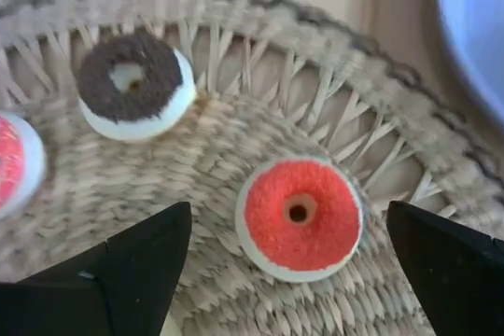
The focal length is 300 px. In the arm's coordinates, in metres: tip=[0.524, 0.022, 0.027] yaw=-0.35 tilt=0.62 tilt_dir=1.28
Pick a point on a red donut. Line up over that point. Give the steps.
Red donut: pixel (297, 217)
Spot straight below the gripper: (296, 219)
Offset right in the picture ≈ 0.001 m
Offset up in the picture ≈ 0.001 m
Picture right, in the arm's axes = (cos(yaw), sin(yaw)) = (cos(-0.35), sin(-0.35)) = (0.939, -0.343)
Picture up, in the arm's axes = (-sin(yaw), cos(yaw)) = (0.343, 0.939)
Move = offset right × picture right + offset up × picture up = 0.001 × (0.939, -0.343) + 0.001 × (0.343, 0.939) = (0.001, 0.001) m
New position = tip + move = (0.524, 0.022) + (0.001, 0.001) = (0.525, 0.023) m
Length of the move = √(0.001² + 0.001²) = 0.001 m
Lined up before the move (within 0.02 m)? 0.001 < 0.02, so yes
